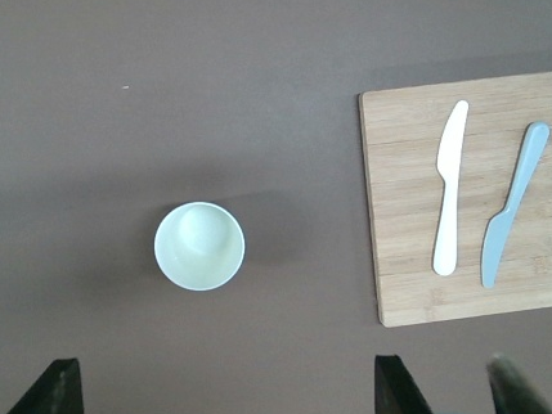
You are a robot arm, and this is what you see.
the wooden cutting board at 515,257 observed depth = 509mm
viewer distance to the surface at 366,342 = 523mm
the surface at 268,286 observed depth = 510mm
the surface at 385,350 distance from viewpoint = 525mm
